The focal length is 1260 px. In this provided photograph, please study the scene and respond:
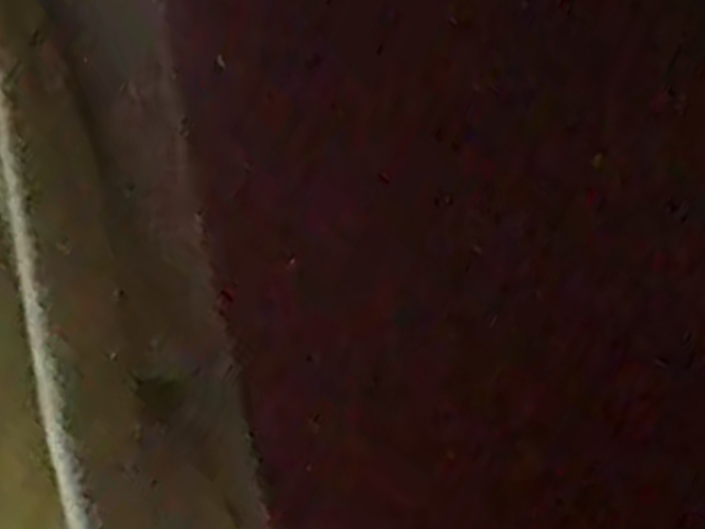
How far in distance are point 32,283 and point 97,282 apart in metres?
0.035

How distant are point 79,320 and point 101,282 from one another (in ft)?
0.093

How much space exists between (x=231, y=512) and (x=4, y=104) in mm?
285

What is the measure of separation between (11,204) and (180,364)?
131 millimetres

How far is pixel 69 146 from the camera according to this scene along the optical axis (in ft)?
2.335

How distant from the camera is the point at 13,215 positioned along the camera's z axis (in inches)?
28.72

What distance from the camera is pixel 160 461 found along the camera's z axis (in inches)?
30.98

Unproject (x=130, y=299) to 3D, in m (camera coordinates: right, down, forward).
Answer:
(-0.126, 0.021, 0.746)

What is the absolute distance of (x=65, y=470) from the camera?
0.741m

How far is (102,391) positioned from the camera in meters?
0.767

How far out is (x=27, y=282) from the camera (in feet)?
2.409

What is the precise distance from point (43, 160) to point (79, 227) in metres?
0.041

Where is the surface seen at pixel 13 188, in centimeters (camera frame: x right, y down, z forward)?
(-18.5, -4.1, 72.5)

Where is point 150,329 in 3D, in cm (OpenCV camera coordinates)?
(-11.7, 3.9, 75.5)

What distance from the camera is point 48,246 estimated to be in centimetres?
72.8

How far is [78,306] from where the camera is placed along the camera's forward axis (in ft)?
2.437

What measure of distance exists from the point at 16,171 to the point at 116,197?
0.055 m

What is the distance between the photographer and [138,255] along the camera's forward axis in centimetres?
73.3
